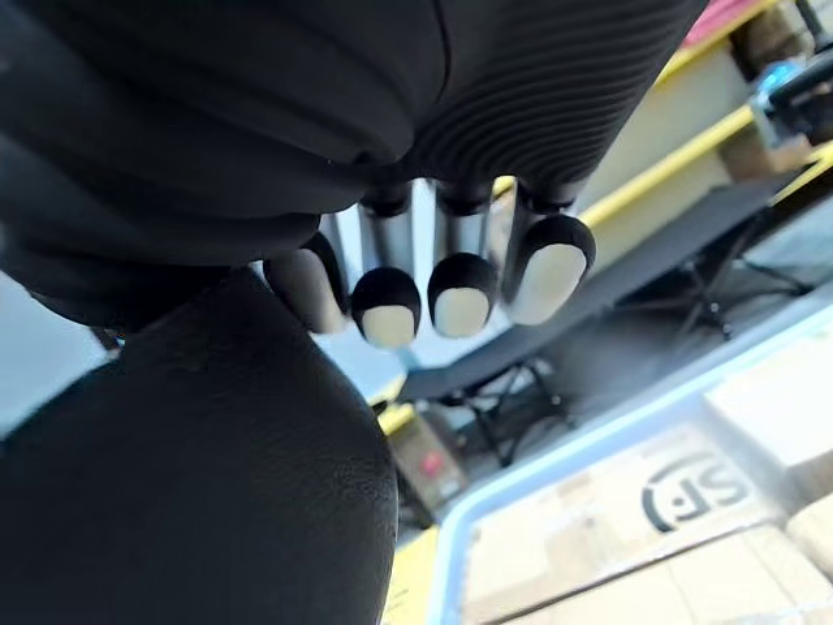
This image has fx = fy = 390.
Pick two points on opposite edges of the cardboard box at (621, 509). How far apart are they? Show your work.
Real size: about 27.3 cm
Edge pixels: (467, 566), (737, 468)
Apparent size = sqrt((737 - 467)^2 + (566 - 468)^2) = 287 px
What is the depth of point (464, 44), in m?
0.052
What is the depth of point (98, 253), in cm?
6.0
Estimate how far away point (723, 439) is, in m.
0.338
